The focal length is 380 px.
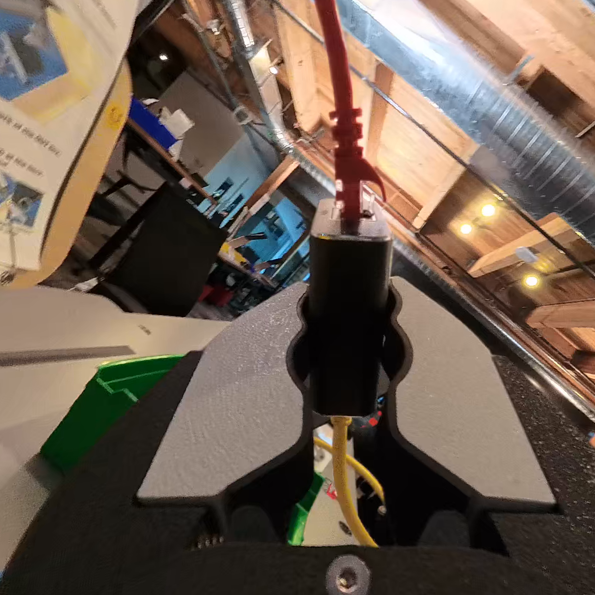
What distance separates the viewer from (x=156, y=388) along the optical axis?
8.7 centimetres

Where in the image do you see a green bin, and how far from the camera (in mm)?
(108, 402), 391 mm

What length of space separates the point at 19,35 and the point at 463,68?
2.624 metres

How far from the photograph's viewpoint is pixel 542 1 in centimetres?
188.3

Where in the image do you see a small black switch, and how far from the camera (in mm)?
(348, 319), 108 mm

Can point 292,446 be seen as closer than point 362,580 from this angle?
No

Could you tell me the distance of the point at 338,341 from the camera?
0.111 m

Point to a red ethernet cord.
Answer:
(331, 17)

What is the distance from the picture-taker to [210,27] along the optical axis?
478.0 centimetres

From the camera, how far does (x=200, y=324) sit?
1.426 meters

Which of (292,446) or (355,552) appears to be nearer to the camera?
(355,552)

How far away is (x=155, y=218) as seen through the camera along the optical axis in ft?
4.850

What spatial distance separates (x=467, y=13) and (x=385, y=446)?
3823mm

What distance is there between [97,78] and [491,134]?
8.609 feet

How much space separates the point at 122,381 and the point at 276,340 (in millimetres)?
416

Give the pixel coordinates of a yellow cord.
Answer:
(342, 482)

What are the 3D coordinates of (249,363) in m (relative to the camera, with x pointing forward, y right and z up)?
(0.092, -0.011, -0.016)

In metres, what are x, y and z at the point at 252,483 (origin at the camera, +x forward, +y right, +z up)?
(0.065, -0.007, -0.032)

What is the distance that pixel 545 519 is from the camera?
0.177ft

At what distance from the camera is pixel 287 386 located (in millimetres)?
84
